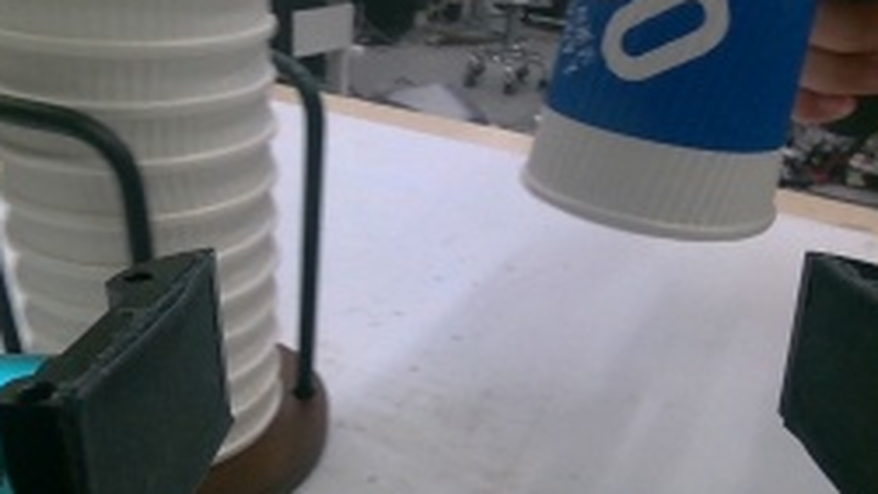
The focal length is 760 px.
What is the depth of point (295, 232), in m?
0.429
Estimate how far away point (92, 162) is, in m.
0.187
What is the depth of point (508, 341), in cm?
34.6
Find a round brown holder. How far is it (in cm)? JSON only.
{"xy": [253, 478], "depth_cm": 24.1}
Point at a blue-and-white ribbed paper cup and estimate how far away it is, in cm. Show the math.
Position in the image: (655, 155)
Endpoints: (569, 18), (799, 62)
Size in pixels = √((799 - 569)² + (62 - 18)²) = 234 px
Physical size ≈ 5.9 cm
Distance from the camera = focal length · physical size / size in pixels = 760 · 5.9 / 234 = 19.2 cm
